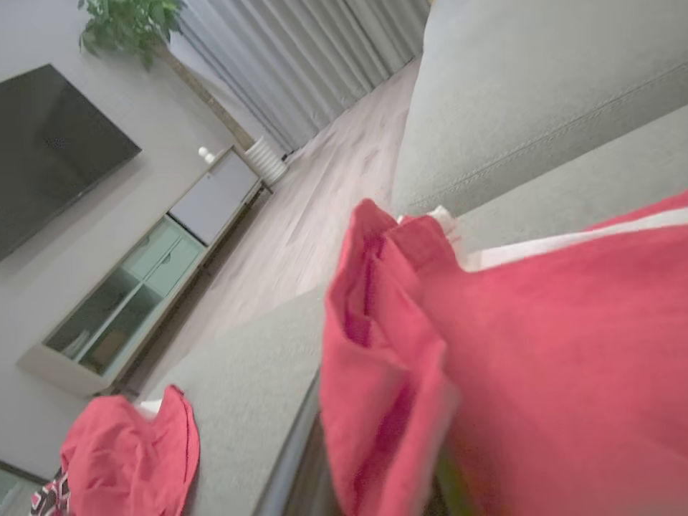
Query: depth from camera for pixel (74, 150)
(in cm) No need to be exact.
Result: Roughly 221 cm
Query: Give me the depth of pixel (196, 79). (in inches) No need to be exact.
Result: Roughly 118 in
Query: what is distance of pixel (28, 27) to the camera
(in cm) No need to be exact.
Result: Roughly 237 cm
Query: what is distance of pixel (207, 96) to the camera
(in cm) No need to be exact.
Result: Roughly 303 cm
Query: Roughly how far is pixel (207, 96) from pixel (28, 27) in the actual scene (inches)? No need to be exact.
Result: Roughly 45 in
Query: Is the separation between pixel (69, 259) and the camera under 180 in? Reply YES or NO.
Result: YES
